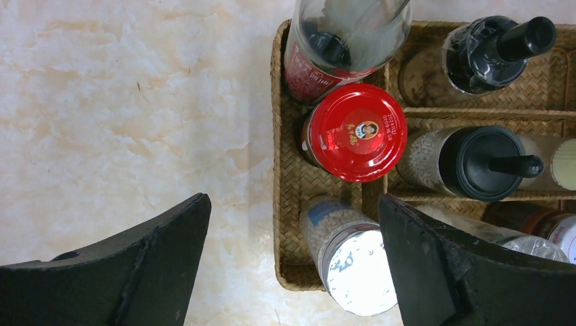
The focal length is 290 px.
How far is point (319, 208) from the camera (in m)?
0.276
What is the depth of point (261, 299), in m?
0.335
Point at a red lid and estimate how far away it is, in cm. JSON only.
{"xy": [358, 128], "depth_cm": 19.4}
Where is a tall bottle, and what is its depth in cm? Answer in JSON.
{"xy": [477, 62], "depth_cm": 22.7}
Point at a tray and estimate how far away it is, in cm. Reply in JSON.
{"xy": [541, 102], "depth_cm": 35.2}
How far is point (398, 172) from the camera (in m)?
0.338
